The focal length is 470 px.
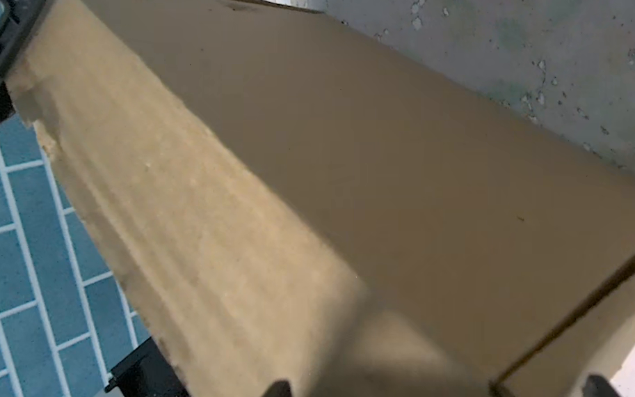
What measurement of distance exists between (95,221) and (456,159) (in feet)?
0.422

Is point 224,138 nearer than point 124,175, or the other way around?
point 224,138

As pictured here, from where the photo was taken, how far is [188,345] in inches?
5.55

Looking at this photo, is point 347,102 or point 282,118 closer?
point 282,118

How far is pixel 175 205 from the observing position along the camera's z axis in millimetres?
148

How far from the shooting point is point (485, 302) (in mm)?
96

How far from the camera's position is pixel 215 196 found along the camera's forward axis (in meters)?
0.134

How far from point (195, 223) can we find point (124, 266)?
0.141ft

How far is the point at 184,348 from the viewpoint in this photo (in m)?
0.143

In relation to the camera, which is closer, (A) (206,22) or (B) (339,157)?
(B) (339,157)

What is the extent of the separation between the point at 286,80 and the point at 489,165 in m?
0.083

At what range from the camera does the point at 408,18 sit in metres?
0.279

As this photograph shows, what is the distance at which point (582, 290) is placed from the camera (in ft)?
0.348

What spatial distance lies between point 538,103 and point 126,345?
692mm

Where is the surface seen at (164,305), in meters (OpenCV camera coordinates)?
(-0.040, 0.027, 0.151)

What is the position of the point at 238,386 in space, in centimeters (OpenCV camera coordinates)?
(-1.6, 4.0, 12.3)

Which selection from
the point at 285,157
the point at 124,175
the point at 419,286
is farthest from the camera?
the point at 124,175

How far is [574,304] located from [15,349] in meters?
0.732

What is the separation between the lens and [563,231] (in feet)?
0.425

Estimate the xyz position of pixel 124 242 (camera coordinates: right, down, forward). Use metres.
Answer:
(-0.058, 0.011, 0.172)

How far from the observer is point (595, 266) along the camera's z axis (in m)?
0.117

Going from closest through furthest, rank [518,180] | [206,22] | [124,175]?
[518,180]
[124,175]
[206,22]
